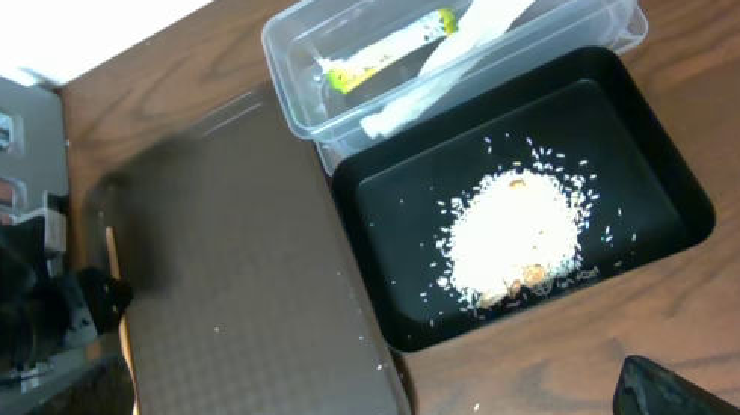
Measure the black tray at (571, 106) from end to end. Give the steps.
Real size ≈ 28.0 cm
Edge pixels: (357, 254), (666, 136)
Size in the image = √((666 - 357)² + (254 - 136)²) = 331 px
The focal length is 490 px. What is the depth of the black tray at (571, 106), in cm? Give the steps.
Distance from the camera = focal length × real size / size in the image = 490 × 28.0 / 331 = 41.5 cm
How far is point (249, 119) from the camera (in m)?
0.552
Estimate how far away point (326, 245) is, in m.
0.485
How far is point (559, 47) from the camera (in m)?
0.423
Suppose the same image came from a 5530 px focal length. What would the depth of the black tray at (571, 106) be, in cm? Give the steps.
Distance from the camera = focal length × real size / size in the image = 5530 × 28.0 / 331 = 467.8 cm
